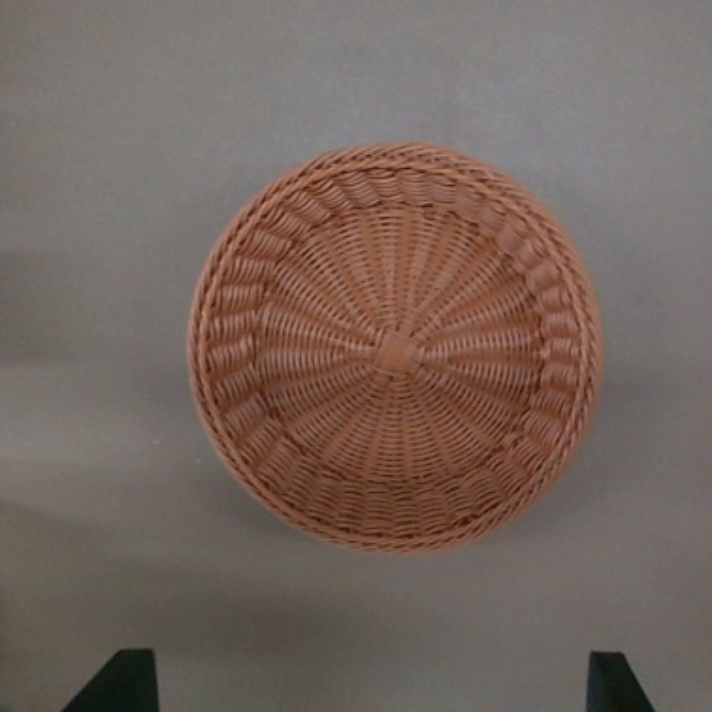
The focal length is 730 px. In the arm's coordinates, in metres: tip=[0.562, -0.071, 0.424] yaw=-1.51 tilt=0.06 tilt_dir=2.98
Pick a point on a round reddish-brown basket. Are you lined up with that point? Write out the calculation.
Round reddish-brown basket: at (396, 343)
Spot straight below the gripper: (421, 375)
Gap right in the image ≈ -0.019 m
Gap up in the image ≈ 0.024 m
Image right, in the arm's axes = (cos(yaw), sin(yaw)) = (cos(-1.51), sin(-1.51)) = (0.061, -0.998)
Image up, in the arm's axes = (-sin(yaw), cos(yaw)) = (0.998, 0.061)
Move = gap right × image right + gap up × image up = -0.019 × (0.061, -0.998) + 0.024 × (0.998, 0.061) = (0.023, 0.020) m
New position = tip + move = (0.562, -0.071) + (0.023, 0.020) = (0.585, -0.051) m
Length of the move = √(0.023² + 0.020²) = 0.030 m
Lined up (within 0.02 m)? 0.030 ≥ 0.02, so no
